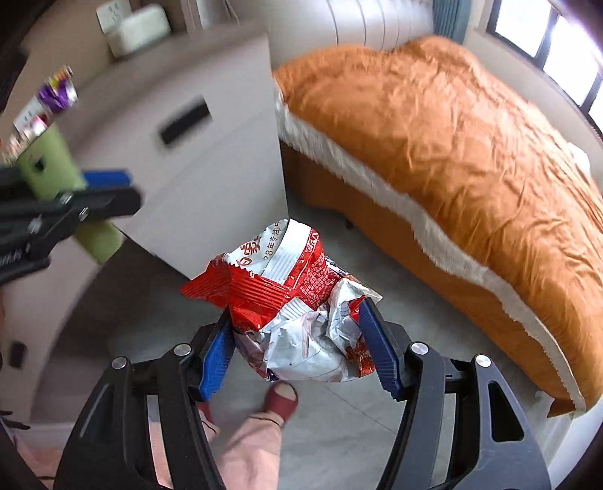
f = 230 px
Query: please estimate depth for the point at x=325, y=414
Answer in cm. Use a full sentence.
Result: The distance between the lens and the point at x=325, y=414 is 66.6 centimeters.
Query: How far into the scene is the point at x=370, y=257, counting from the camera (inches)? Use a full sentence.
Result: The point at x=370, y=257 sits 35.9 inches from the camera.
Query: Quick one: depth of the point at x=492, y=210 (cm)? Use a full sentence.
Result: The camera sees the point at x=492, y=210 at a depth of 40.2 centimeters.
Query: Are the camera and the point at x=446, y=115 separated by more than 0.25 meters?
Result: Yes.
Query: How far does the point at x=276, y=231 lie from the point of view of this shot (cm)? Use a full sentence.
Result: The z-distance from the camera to the point at x=276, y=231 is 10.7 centimeters.
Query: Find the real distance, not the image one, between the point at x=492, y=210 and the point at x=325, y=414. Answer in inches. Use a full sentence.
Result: distance from the point at x=492, y=210 to the point at x=325, y=414 is roughly 32.2 inches
